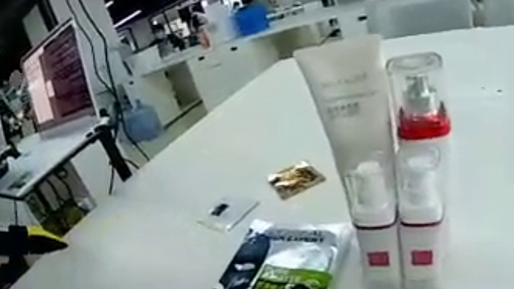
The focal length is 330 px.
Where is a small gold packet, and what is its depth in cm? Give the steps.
Location: (297, 181)
Opposite edges: (274, 188), (317, 170)
Size in the image = √((317 − 274)² + (188 − 170)²) = 47 px
Physical size ≈ 6.3 cm
Distance = focal length × physical size / size in the image = 330 × 6.3 / 47 = 44.2 cm
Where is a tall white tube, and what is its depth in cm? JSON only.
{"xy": [331, 134], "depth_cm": 22.8}
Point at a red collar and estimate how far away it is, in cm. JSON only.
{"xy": [424, 125], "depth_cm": 18.8}
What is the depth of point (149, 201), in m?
0.536
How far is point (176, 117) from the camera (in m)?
3.945
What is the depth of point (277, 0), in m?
5.325
